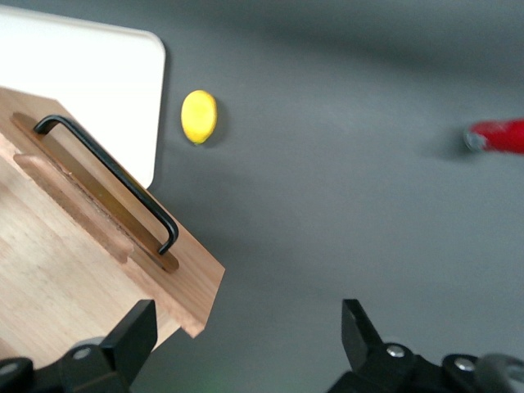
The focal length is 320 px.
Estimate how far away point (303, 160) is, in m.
0.56
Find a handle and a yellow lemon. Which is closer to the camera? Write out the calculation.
Handle: pixel (97, 151), depth ≈ 20.2 cm
Yellow lemon: pixel (199, 106), depth ≈ 50.6 cm
Depths: 20.2 < 50.6
Closer: handle
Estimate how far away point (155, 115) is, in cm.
54.5
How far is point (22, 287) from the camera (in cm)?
26.8
